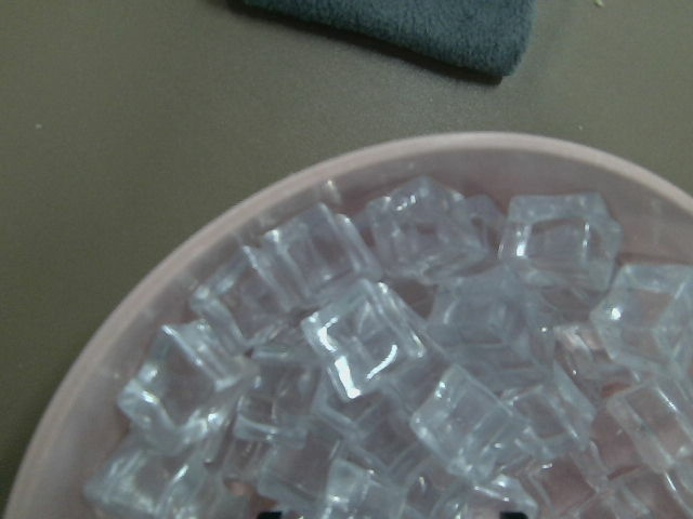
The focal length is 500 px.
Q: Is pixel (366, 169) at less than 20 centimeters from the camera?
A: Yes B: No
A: A
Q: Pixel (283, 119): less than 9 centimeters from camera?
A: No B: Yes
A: A
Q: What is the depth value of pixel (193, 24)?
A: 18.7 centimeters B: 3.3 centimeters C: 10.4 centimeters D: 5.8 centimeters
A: A
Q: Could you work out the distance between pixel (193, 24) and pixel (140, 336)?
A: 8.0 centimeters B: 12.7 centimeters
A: B
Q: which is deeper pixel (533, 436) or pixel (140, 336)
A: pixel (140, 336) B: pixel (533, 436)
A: B
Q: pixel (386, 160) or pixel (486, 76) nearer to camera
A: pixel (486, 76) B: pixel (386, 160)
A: B
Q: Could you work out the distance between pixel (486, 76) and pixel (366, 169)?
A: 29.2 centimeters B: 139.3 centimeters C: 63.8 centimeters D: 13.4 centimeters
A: D
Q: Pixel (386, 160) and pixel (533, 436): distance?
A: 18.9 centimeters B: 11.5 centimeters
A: B
